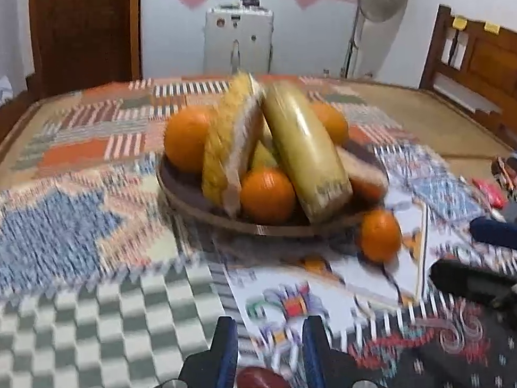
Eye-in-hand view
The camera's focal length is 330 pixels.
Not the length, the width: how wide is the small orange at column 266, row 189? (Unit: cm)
Something like 3 centimeters.
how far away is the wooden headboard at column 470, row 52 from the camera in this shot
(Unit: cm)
Close to 115 centimeters.
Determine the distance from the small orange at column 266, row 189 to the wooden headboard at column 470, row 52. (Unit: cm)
Close to 160 centimeters.
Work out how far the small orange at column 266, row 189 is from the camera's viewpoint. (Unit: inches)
Roughly 8 inches from the viewpoint.
